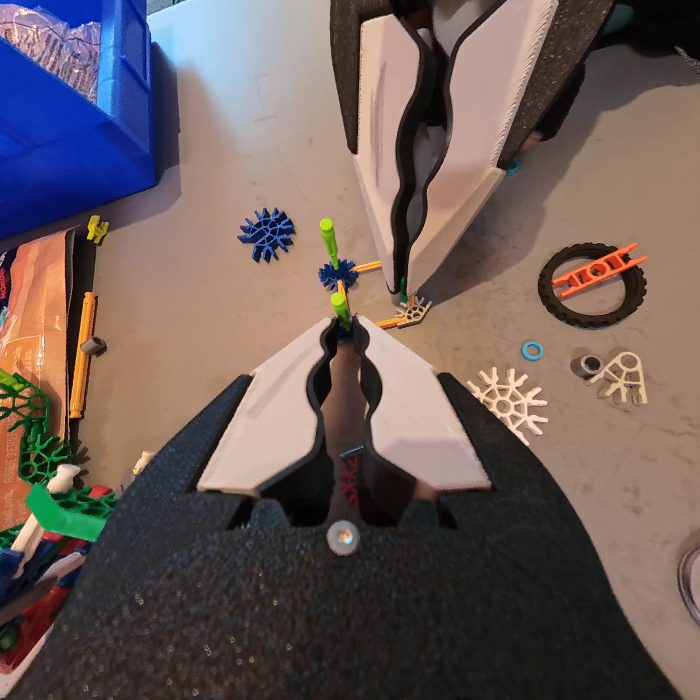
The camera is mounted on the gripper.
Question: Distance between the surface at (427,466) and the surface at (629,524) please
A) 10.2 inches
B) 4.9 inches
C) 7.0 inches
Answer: B

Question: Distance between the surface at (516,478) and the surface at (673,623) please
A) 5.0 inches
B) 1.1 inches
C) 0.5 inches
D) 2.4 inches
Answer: A

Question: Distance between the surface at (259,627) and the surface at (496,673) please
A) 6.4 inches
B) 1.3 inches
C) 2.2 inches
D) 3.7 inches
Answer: B

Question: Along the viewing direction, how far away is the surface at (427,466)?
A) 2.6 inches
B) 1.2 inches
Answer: A

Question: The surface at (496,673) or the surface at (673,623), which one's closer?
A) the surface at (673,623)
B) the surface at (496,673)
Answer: B

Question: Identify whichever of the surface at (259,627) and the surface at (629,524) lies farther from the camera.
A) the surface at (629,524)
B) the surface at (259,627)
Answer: A

